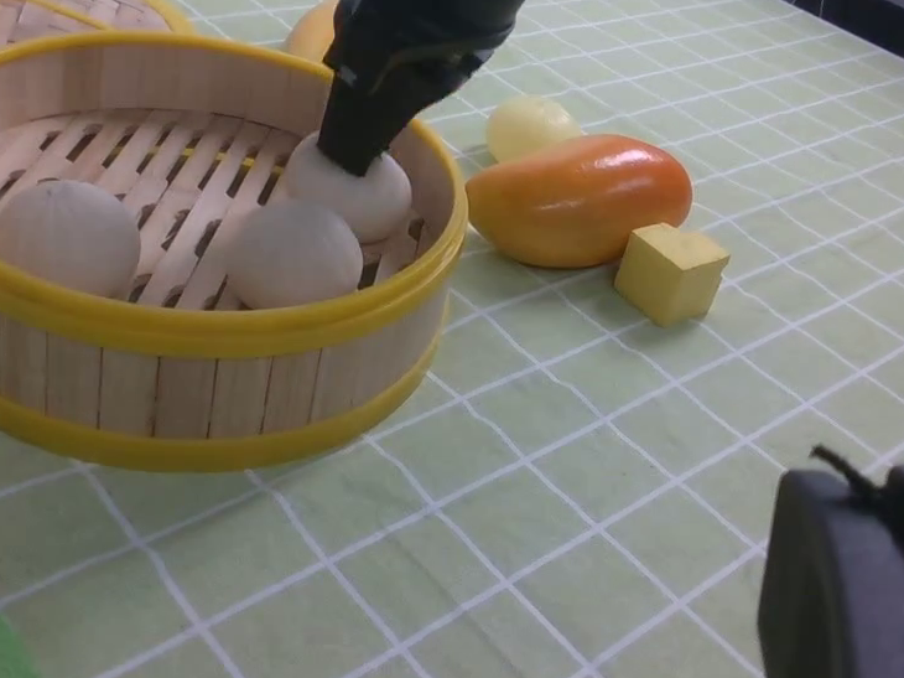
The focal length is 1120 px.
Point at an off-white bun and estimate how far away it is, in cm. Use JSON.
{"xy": [369, 200], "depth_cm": 46.6}
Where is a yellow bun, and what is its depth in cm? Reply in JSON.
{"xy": [308, 26], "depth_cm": 66.0}
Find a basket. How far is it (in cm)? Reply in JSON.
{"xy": [166, 379], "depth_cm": 37.0}
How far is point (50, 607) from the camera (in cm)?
33.7
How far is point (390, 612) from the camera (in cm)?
36.1
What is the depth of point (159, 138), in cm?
52.8
